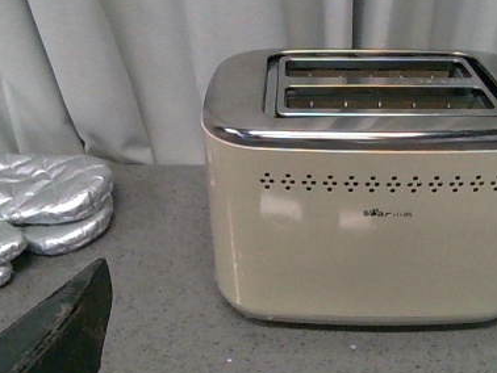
**I need to line up with the toaster. How far sideways? In inches, please. Digits only. Positive means right.**
2.4

**The toaster — depth? In inches, please. Digits only.**
13.0

